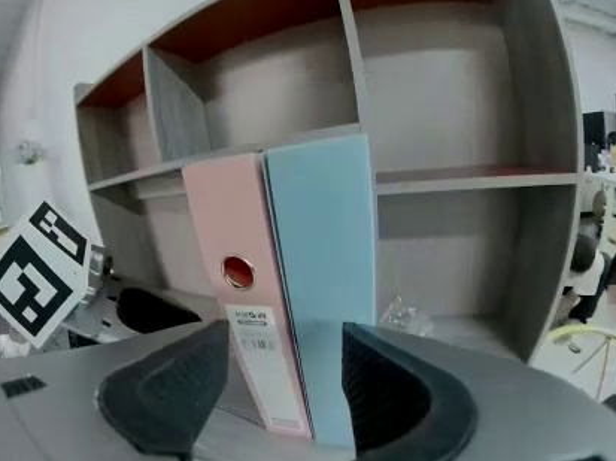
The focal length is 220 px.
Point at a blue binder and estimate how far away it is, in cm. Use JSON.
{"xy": [319, 187], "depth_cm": 12.3}
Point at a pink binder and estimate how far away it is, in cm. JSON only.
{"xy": [224, 190], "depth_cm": 14.2}
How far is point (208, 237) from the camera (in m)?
0.156
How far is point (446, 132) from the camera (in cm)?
27.8
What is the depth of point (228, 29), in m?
0.295
